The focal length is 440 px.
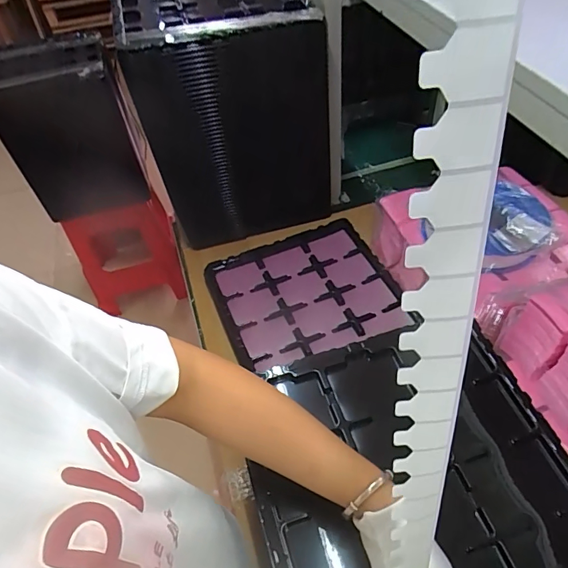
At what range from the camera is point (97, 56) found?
1347mm

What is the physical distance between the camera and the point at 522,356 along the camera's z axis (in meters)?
0.57

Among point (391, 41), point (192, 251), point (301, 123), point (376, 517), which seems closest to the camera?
point (376, 517)

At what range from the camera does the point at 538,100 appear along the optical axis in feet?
1.38

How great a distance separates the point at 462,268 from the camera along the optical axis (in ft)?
0.55

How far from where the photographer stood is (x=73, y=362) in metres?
0.29

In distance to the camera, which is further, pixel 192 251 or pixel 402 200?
pixel 192 251

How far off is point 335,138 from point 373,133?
0.15 m

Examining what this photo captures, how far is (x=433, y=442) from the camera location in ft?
1.00

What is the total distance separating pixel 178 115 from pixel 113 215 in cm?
86.0

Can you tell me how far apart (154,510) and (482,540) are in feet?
1.07

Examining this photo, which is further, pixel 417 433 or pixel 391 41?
pixel 391 41

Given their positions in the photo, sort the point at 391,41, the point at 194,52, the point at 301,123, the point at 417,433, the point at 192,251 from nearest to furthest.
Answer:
1. the point at 417,433
2. the point at 391,41
3. the point at 194,52
4. the point at 301,123
5. the point at 192,251

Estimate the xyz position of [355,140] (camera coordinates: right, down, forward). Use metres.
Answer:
(0.175, -0.338, 1.105)

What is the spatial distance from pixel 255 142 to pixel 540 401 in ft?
2.39

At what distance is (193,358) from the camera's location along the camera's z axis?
40.6 cm

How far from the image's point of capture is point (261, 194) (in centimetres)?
108.9

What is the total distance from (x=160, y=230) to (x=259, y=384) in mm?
1346

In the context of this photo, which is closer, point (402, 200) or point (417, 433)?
point (417, 433)

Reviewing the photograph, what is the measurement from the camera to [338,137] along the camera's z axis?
963mm

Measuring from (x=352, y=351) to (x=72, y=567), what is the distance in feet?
1.32

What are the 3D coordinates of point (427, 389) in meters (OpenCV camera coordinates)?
(0.105, 0.077, 0.306)

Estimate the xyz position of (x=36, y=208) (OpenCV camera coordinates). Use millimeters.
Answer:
(-736, -213, 1381)
